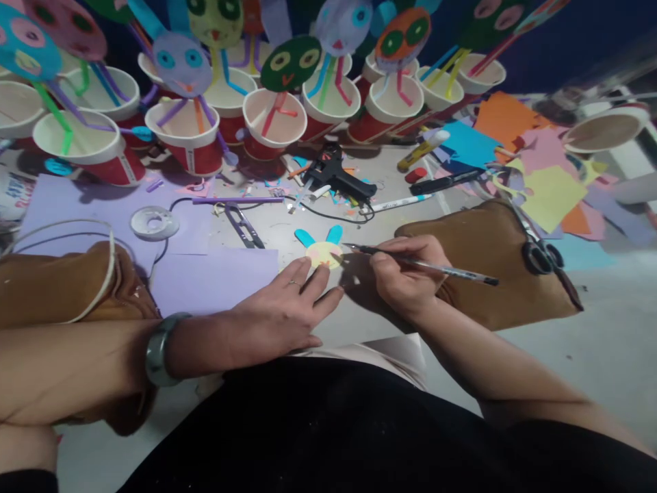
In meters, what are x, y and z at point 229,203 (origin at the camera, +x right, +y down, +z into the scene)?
(-0.129, -0.076, 0.265)

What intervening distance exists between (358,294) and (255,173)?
0.853 feet

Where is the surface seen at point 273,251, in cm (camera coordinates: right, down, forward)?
(-7.1, 0.8, 27.3)

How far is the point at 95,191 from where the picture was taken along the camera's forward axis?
214mm

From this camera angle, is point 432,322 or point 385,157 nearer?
point 432,322

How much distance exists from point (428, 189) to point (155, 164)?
15.40 inches

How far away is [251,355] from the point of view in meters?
0.165

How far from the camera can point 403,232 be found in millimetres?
337

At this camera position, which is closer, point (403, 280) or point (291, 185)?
point (403, 280)

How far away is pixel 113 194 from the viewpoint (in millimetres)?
222

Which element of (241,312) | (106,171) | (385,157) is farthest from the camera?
(385,157)

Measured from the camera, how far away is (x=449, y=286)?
33.0 centimetres

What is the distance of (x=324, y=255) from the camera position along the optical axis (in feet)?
0.978

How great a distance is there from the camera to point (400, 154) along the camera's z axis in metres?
0.381

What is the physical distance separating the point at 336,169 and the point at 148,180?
25.3 cm

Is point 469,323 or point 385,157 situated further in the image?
point 385,157

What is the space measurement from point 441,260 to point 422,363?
37.9 centimetres

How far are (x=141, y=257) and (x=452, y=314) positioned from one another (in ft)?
1.198

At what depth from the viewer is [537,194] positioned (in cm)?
42.0

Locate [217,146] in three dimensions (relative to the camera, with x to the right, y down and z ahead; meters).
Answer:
(-0.125, -0.150, 0.225)

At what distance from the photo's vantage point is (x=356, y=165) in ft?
1.160

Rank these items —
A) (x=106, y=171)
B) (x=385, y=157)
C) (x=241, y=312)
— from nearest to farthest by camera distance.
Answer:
1. (x=241, y=312)
2. (x=106, y=171)
3. (x=385, y=157)

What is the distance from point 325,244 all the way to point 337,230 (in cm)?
2.9
